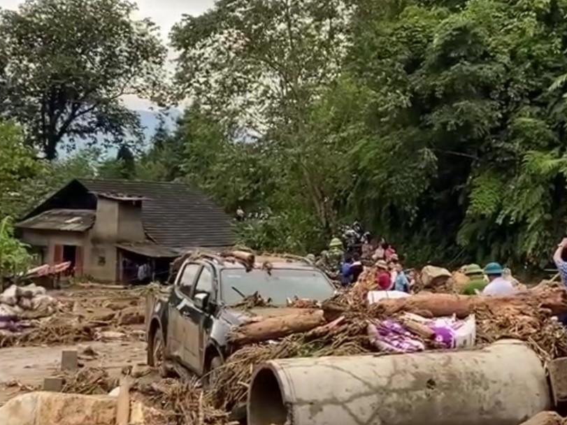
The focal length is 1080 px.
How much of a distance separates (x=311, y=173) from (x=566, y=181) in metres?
9.01

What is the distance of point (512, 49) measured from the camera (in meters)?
23.9

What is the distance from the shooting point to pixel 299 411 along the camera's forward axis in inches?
329

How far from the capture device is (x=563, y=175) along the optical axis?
73.4ft

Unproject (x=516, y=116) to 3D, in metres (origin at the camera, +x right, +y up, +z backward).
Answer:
(5.14, 2.12, -23.49)

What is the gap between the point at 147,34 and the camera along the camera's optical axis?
59.9m

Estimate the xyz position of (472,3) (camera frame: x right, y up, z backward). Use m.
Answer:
(4.33, 4.78, -24.35)

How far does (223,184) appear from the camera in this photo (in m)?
30.9

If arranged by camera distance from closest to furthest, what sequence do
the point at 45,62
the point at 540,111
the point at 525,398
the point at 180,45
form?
the point at 525,398 < the point at 540,111 < the point at 180,45 < the point at 45,62

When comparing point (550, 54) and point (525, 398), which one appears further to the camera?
point (550, 54)

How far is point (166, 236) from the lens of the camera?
3999 cm

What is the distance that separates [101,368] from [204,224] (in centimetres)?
2658

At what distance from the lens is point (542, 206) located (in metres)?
22.5

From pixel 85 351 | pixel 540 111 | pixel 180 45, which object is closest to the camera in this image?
pixel 85 351

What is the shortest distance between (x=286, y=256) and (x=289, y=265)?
58cm

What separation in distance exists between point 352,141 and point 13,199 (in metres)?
11.4

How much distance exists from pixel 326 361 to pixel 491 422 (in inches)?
57.3

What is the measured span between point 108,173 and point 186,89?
25151mm

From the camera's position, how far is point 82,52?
58.3 meters

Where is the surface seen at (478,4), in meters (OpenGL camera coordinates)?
(4.46, 4.75, -24.31)

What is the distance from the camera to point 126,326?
78.5ft

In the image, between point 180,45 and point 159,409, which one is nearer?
point 159,409

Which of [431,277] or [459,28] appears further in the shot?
[459,28]
